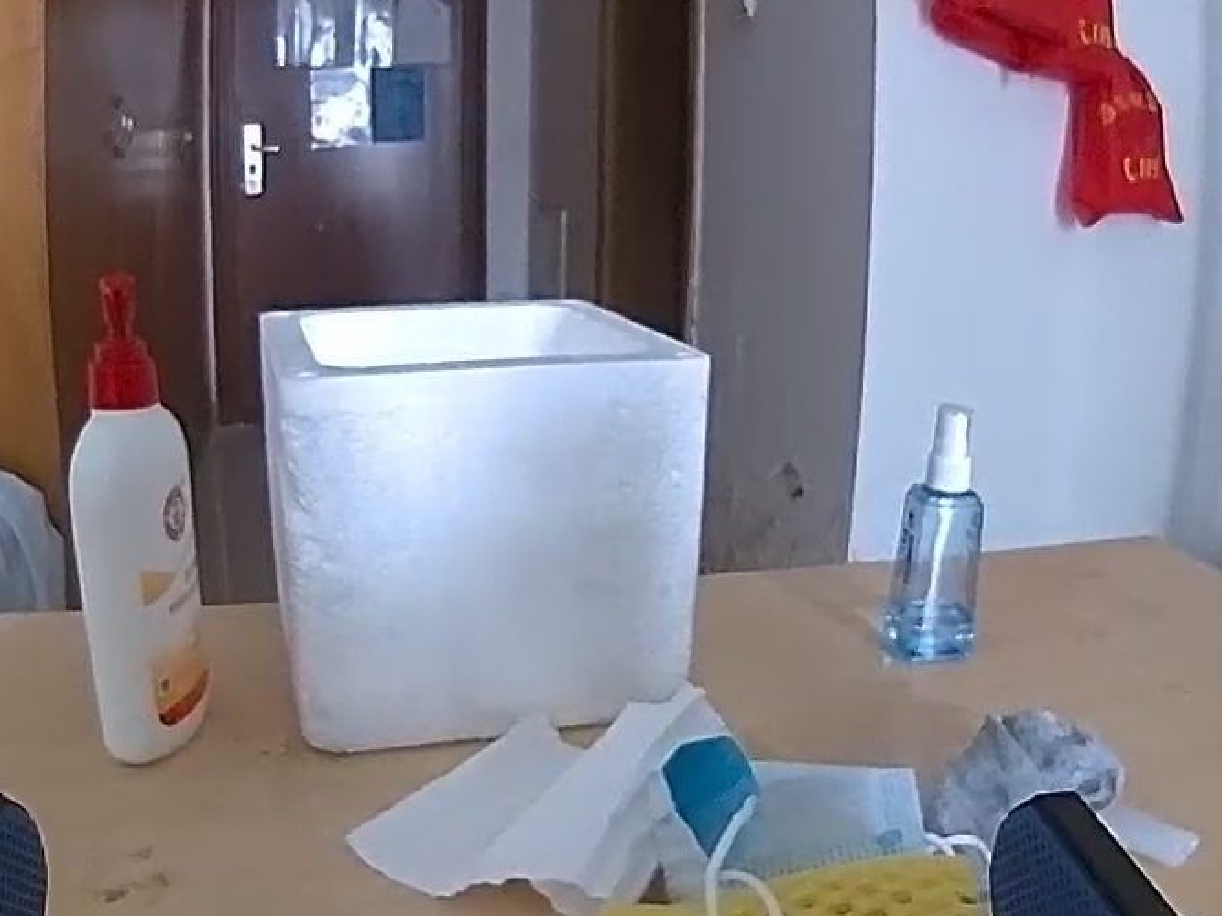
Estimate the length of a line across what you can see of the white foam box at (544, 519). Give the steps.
True span ≈ 17.3 cm
Endpoints: (274, 534), (700, 511)
Apparent span = sqrt((700 - 274)^2 + (534 - 511)^2) = 427 px
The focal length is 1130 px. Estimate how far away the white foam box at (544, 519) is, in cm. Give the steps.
Distance = focal length * true span / apparent span = 1130 * 17.3 / 427 = 45.8 cm
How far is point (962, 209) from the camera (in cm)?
169.4
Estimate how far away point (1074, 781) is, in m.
0.379
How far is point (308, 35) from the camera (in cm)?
386.4
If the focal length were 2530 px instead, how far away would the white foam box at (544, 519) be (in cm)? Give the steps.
Distance = focal length * true span / apparent span = 2530 * 17.3 / 427 = 102.5 cm
